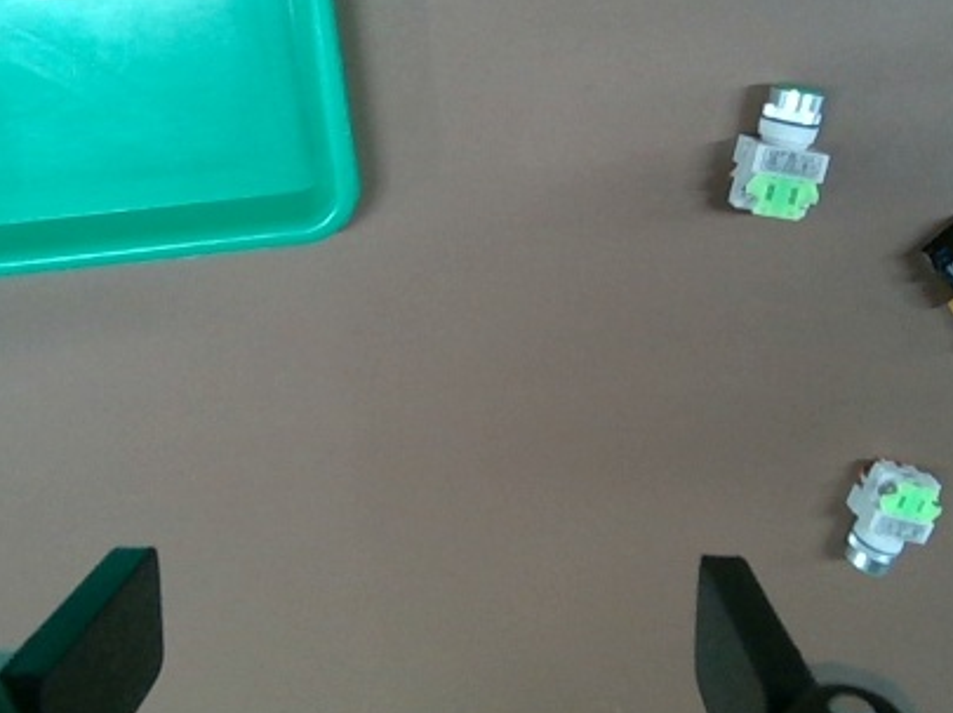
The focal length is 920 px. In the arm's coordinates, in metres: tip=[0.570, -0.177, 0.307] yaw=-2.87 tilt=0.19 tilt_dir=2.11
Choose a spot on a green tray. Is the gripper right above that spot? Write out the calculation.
Green tray: pixel (12, 205)
Spot straight below the gripper: (434, 220)
Error right in the image: about -0.209 m
Error up in the image: about 0.015 m
Image right, in the arm's axes = (cos(yaw), sin(yaw)) = (cos(-2.87), sin(-2.87)) = (-0.963, -0.268)
Image up, in the arm's axes = (-sin(yaw), cos(yaw)) = (0.268, -0.963)
Move = error right * image right + error up * image up = -0.209 * (-0.963, -0.268) + 0.015 * (0.268, -0.963) = (0.205, 0.042) m
New position = tip + move = (0.570, -0.177) + (0.205, 0.042) = (0.775, -0.135) m
Length of the move = sqrt(0.205^2 + 0.042^2) = 0.209 m
Lined up (within 0.02 m)? 0.209 >= 0.02, so no
